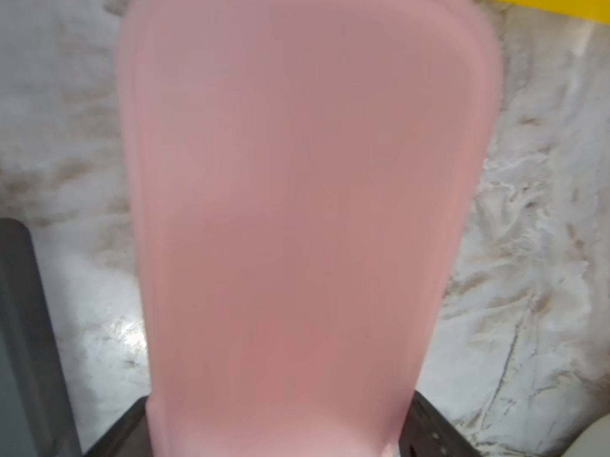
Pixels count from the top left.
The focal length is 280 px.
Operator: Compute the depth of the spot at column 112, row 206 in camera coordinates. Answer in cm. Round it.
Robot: 11 cm.
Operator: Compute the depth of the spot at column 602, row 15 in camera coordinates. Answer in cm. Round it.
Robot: 14 cm.
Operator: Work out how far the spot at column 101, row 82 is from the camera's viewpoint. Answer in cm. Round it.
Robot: 10 cm.
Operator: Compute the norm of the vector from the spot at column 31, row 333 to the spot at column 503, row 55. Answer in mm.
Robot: 222 mm.
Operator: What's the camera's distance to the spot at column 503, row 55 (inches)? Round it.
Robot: 5 in.
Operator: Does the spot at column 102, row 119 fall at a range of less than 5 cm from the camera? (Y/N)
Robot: N.
